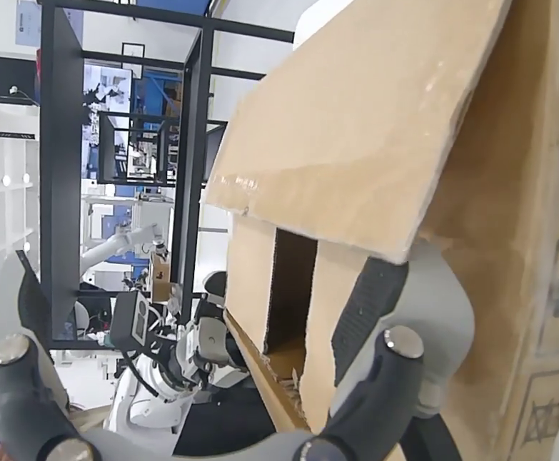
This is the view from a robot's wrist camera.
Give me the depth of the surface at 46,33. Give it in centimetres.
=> Its depth is about 57.9 centimetres.
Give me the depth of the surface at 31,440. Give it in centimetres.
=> Its depth is about 5.7 centimetres.
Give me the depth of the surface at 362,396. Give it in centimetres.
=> Its depth is about 7.3 centimetres.
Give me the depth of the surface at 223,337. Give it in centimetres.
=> Its depth is about 39.5 centimetres.
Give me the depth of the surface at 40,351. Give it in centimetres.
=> Its depth is about 7.3 centimetres.
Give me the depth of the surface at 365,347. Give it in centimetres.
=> Its depth is about 8.2 centimetres.
